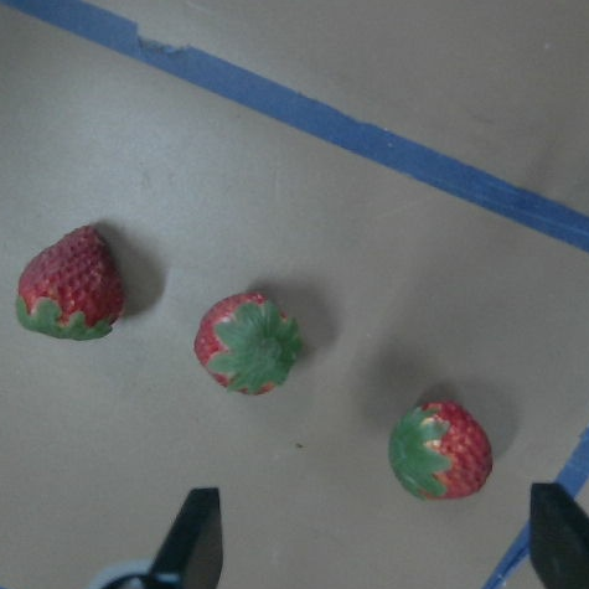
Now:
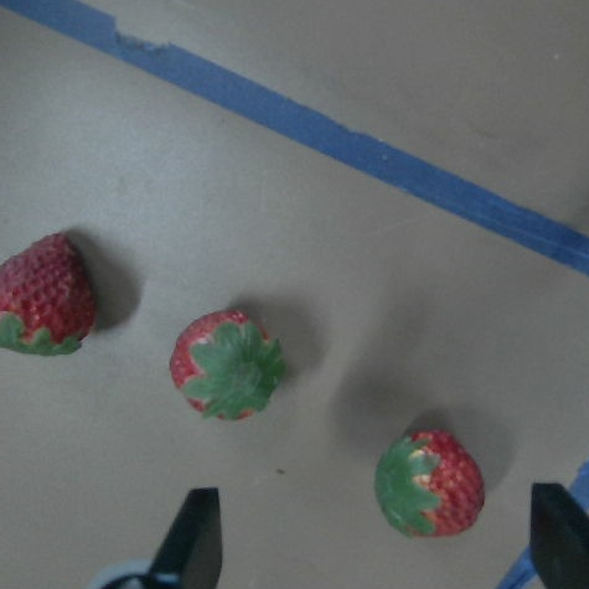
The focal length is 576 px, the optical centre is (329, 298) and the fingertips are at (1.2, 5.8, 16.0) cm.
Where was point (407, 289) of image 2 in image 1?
[414, 268]
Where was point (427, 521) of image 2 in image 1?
[438, 483]
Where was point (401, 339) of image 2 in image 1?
[409, 315]
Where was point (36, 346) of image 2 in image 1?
[72, 329]
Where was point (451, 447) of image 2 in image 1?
[460, 414]
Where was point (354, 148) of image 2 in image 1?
[361, 137]
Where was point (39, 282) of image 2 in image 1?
[73, 269]
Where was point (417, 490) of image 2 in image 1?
[428, 454]
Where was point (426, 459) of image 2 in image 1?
[436, 425]
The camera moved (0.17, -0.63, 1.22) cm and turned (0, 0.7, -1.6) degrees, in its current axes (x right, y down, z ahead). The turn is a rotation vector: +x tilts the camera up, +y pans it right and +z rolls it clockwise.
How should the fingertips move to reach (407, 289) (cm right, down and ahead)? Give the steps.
Match in image 1: (414, 268)
Lens distortion: small
Corrected for the turn = (414, 268) rotated by (0, -0.7, 1.6) degrees = (408, 270)
Parallax in y = 270 - 289 = -19 px
Pixels from centre = 270 - 298 = -28 px
Depth = (focal length * move down - pixels from centre * move ahead) / parallax = (576 * (-0.63) - (-28) * 1.22) / (-19) = (-362.88 - (-34.16)) / (-19) = -328.72 / (-19) = 17.3 cm
Right of the camera = (x - centre x) * depth / focal length = (407 - 329) * 17.3 / 576 = 2.3 cm
Down from the camera = (y - centre y) * depth / focal length = (289 - 298) * 17.3 / 576 = -0.3 cm
From the fingertips = (right, down, depth) - fingertips = (2.3, -0.3, 17.3) - (1.2, 5.8, 16.0) = (1.1, -6.1, 1.3) cm
Would the fingertips close on that exact spot? no
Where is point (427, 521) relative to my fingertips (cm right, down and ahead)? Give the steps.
Match in image 1: (438, 483)
Lens distortion: small
Corrected for the turn = (438, 483) rotated by (0, -0.7, 1.6) degrees = (426, 485)
Parallax in y = 485 - 521 = -36 px
Pixels from centre = 485 - 298 = 187 px
Depth = (focal length * move down - pixels from centre * move ahead) / parallax = (576 * (-0.63) - 187 * 1.22) / (-36) = (-362.88 - 228.14) / (-36) = -591.02 / (-36) = 16.4 cm
Right of the camera = (x - centre x) * depth / focal length = (427 - 329) * 16.4 / 576 = 2.8 cm
Down from the camera = (y - centre y) * depth / focal length = (521 - 298) * 16.4 / 576 = 6.3 cm
From the fingertips = (right, down, depth) - fingertips = (2.8, 6.3, 16.4) - (1.2, 5.8, 16.0) = (1.6, 0.5, 0.4) cm
Would the fingertips close on that exact spot? yes
